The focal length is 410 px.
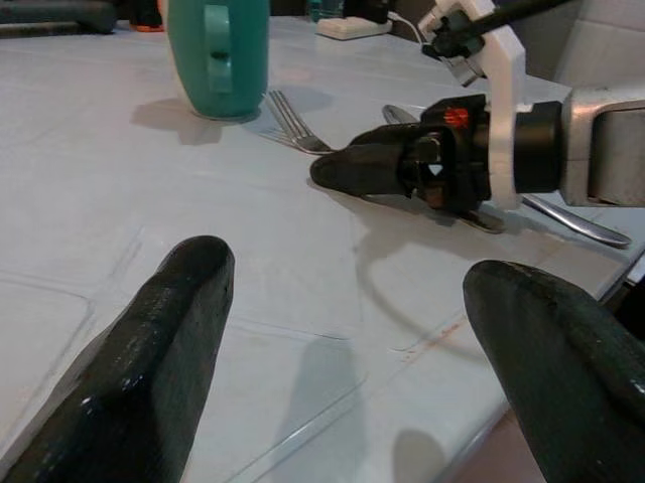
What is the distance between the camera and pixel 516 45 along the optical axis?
0.624 ft

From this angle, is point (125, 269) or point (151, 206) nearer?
point (125, 269)

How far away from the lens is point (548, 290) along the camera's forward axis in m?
0.076

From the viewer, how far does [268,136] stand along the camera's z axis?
12.32 inches

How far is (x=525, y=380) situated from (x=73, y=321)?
153 mm

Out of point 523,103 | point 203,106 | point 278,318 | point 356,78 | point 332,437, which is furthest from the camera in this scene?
point 356,78

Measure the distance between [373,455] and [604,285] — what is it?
0.157 m

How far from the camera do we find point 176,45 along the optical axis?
0.296 meters

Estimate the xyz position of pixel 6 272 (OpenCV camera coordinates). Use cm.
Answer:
(-13.4, 1.3, 17.1)

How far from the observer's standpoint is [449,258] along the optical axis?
20.6 centimetres

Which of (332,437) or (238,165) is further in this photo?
(238,165)

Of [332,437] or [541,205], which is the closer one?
[332,437]

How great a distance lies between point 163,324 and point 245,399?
0.080m

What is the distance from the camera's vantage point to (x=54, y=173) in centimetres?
24.2

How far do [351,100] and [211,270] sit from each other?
0.353 meters

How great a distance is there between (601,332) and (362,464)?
0.275 feet

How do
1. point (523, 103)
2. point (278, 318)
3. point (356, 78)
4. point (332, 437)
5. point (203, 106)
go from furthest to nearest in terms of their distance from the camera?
1. point (356, 78)
2. point (203, 106)
3. point (523, 103)
4. point (278, 318)
5. point (332, 437)

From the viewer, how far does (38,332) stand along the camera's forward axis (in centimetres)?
14.8

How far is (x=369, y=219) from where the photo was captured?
229mm

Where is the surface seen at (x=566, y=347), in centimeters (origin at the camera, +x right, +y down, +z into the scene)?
(4.0, 1.8, 6.6)

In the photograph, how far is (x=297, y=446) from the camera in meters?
0.123

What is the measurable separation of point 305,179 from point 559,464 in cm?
21.3

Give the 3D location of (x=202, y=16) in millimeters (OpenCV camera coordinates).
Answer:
(-82, -149, 270)
